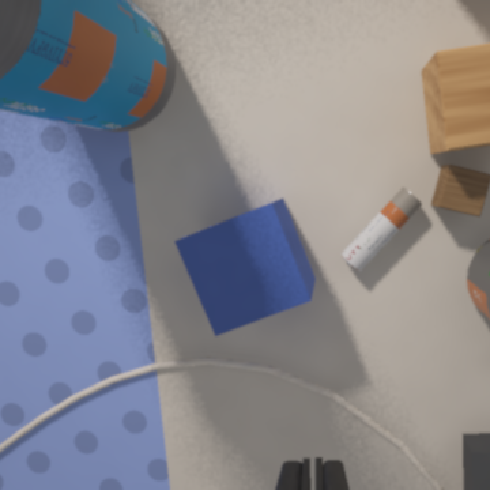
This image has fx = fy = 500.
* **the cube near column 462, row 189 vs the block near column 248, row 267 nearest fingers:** block
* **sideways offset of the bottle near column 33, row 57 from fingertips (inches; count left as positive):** +3
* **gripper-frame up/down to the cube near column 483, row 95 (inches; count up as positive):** +4
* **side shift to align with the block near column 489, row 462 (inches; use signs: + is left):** -4
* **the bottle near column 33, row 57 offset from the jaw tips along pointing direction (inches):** 3
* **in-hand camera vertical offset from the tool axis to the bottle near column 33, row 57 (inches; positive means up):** +4
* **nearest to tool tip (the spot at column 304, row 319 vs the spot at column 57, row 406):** spot at column 304, row 319
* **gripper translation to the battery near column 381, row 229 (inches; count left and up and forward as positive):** (-1, +1, +7)
